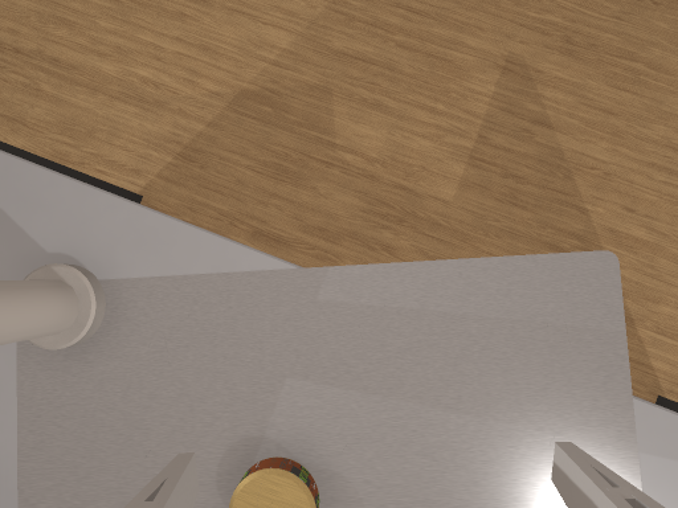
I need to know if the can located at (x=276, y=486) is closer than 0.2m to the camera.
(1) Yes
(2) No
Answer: (2) No
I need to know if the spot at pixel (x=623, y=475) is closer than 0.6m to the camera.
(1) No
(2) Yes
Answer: (2) Yes
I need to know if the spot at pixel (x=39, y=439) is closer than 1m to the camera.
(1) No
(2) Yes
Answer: (2) Yes
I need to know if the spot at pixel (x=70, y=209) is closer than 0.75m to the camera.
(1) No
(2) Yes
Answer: (2) Yes
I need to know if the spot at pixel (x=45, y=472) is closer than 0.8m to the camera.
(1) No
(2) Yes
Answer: (2) Yes
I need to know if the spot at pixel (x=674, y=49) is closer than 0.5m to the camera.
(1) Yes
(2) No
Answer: (2) No
